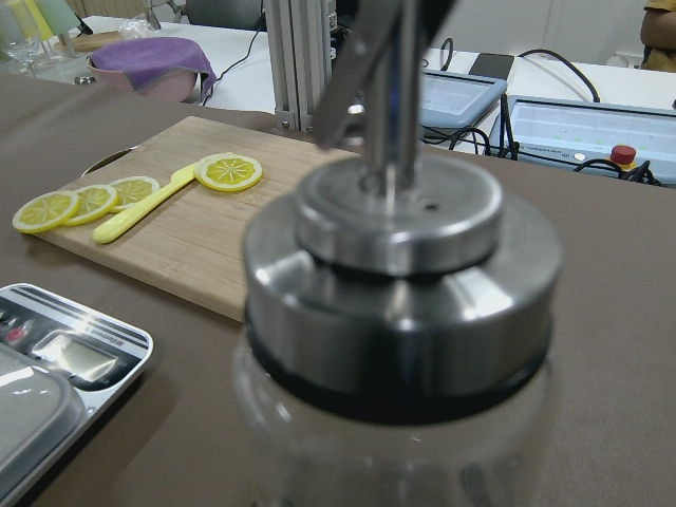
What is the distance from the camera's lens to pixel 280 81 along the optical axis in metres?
0.552

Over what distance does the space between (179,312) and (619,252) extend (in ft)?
1.148

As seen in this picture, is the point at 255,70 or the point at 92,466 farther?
the point at 255,70

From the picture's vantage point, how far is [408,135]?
205 mm

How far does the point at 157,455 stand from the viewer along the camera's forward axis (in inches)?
10.72

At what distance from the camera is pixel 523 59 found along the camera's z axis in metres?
1.060

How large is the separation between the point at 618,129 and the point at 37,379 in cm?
78.7

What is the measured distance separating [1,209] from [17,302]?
0.609 feet

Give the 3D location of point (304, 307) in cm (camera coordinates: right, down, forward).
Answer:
(-1.4, 2.3, 20.5)

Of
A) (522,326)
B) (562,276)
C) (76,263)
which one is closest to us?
(522,326)

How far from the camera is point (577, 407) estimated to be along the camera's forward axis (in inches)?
11.31

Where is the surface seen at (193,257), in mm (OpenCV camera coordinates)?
(-114, 4, 383)

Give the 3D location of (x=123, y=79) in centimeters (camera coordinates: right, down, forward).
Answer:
(-36.0, -28.7, 81.2)

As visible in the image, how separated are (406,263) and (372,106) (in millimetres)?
68

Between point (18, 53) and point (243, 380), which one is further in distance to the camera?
point (18, 53)

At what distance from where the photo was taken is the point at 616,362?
12.26 inches

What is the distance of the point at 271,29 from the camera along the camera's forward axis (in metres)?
0.520

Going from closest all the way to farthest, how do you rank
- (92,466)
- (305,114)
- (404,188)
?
(404,188)
(92,466)
(305,114)

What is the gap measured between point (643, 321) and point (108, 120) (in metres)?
0.632

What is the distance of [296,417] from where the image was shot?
0.785 feet

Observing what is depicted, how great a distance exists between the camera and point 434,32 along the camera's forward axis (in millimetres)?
182

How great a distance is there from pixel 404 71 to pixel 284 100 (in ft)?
1.333

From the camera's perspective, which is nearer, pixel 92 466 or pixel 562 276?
pixel 92 466
